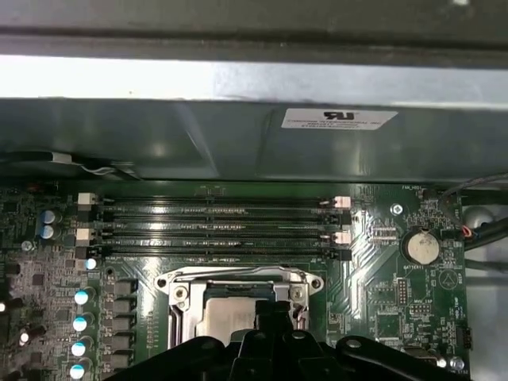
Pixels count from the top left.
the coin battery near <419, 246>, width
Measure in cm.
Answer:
2.3 centimetres
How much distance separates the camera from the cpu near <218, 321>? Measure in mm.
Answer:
182 millimetres
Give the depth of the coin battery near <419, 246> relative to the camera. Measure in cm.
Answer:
19.2 centimetres
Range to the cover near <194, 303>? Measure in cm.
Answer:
18.4 centimetres
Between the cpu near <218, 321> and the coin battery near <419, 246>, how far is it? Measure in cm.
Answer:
12.9 centimetres
